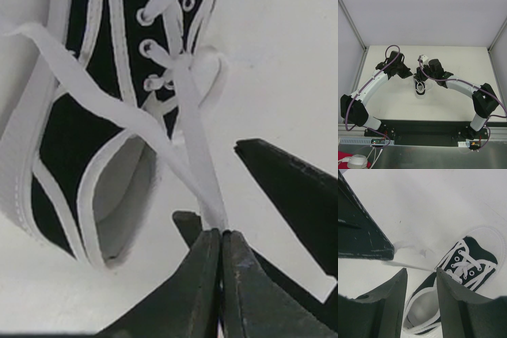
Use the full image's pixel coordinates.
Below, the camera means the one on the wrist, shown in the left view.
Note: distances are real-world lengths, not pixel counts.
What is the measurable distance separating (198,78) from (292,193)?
181 millimetres

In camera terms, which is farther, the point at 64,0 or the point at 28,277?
the point at 28,277

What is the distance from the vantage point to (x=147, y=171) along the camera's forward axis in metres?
0.29

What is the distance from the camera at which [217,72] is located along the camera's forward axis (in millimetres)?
365

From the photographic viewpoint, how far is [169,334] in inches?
3.07

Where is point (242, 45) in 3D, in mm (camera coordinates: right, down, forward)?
(51, -85, 365)

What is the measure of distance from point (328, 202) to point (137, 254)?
0.25m

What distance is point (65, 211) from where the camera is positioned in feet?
0.86

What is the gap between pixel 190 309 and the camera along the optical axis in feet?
0.29

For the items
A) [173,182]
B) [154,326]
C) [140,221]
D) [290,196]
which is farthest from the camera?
[173,182]

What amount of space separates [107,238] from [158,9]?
0.12m

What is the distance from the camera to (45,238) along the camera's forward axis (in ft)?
0.94

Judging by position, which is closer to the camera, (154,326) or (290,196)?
(154,326)

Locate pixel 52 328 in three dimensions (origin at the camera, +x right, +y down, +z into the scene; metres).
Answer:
(-0.085, 0.117, 0.399)

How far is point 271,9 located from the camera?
0.36 metres

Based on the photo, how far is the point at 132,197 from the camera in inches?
11.76

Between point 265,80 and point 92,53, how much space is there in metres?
0.18
